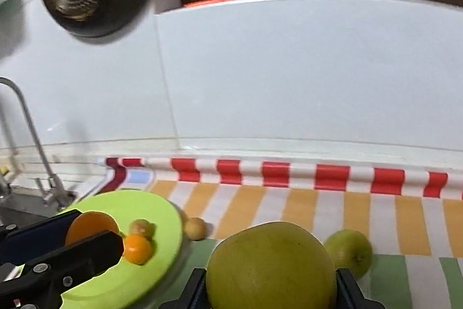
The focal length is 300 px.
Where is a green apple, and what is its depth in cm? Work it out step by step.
Pixel: (349, 249)
Opposite edges: (340, 230), (362, 275)
Span in pixels = √((362 − 340)² + (275 − 230)²) = 50 px
True span ≈ 4.7 cm
Distance = focal length × true span ÷ span in pixels = 300 × 4.7 ÷ 50 = 28.2 cm
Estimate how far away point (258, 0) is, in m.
0.299
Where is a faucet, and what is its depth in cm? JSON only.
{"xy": [56, 194], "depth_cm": 42.4}
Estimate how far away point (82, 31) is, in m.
0.329
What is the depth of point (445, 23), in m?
0.264
